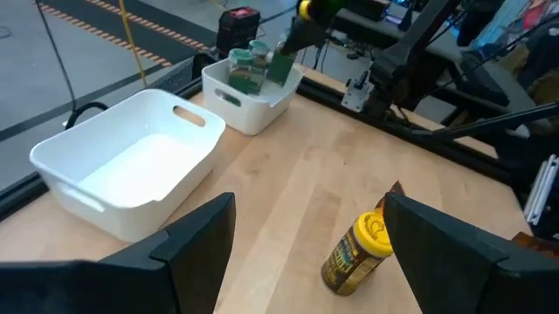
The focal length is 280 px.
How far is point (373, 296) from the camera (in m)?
0.357
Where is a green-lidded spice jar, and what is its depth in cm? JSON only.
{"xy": [258, 47], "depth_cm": 57.8}
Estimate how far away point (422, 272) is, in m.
0.081
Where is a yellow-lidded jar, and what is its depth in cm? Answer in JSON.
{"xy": [363, 248], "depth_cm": 28.9}
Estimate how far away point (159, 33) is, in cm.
270.9
